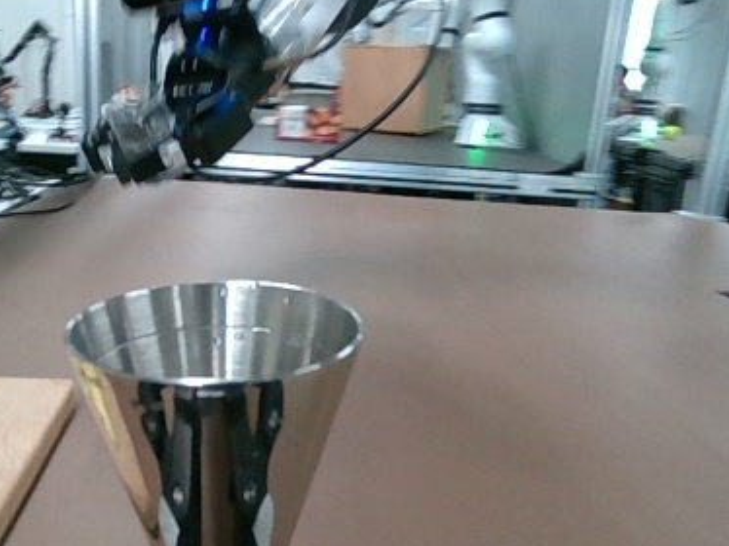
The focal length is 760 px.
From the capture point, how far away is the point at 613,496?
440 mm

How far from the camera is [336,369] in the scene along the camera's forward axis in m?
0.108

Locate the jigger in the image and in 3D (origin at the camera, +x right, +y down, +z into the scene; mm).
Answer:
[215, 406], at (-20, 17, 96)

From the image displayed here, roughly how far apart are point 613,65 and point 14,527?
2091mm

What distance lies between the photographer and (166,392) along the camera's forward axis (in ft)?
0.312

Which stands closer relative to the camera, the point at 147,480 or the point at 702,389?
the point at 147,480

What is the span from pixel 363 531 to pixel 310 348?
0.272 metres

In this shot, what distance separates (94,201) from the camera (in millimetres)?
1213

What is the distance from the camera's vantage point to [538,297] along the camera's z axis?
0.852 metres

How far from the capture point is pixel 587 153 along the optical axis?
2203mm

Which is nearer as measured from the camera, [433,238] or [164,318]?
[164,318]

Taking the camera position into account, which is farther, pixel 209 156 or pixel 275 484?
pixel 209 156

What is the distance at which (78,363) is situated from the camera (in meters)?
0.103

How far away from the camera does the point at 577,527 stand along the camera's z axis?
403 mm

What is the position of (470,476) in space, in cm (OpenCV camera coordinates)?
(6.1, 11.9, 44.5)

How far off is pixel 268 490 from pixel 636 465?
0.426 metres

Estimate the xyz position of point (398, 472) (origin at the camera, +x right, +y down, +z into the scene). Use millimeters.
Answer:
(19, 117, 440)

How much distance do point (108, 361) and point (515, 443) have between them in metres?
0.408
